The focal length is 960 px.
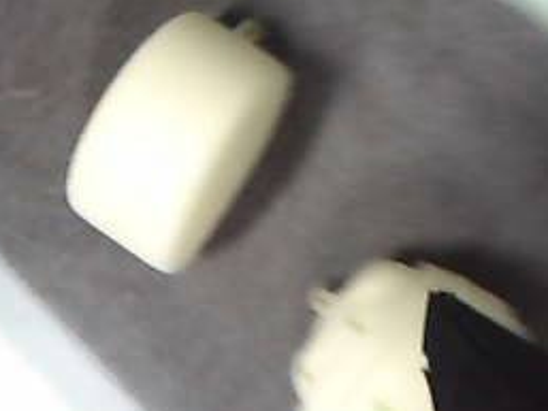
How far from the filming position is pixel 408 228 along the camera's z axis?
25.4cm

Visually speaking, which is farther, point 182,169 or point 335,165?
point 335,165

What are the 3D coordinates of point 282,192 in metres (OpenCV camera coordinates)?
(0.002, -0.003, 0.261)

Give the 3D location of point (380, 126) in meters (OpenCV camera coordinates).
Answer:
(0.027, -0.021, 0.254)

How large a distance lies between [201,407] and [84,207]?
0.07 metres

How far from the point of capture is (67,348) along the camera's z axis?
0.912 ft

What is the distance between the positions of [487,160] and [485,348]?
14.3 cm

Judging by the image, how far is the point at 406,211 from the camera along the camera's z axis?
25.4 centimetres

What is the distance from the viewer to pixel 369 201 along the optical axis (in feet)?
0.84

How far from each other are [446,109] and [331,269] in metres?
0.05

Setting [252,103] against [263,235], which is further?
[263,235]

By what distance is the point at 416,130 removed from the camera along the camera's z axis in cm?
25.2

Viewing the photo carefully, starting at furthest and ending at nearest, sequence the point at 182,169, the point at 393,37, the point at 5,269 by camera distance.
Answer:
the point at 5,269
the point at 393,37
the point at 182,169

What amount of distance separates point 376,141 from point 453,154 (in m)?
0.02

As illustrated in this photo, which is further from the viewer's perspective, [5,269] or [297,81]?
[5,269]

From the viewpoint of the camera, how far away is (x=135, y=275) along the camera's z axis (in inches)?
10.72

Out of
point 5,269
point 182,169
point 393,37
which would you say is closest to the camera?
point 182,169

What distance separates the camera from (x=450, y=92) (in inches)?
9.81

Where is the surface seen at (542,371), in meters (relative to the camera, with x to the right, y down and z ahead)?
(0.027, 0.016, 0.105)

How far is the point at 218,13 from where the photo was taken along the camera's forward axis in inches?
10.33

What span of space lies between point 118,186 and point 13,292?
0.243 ft

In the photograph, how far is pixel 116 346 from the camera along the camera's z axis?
0.902 feet

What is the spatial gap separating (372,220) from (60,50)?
101 millimetres
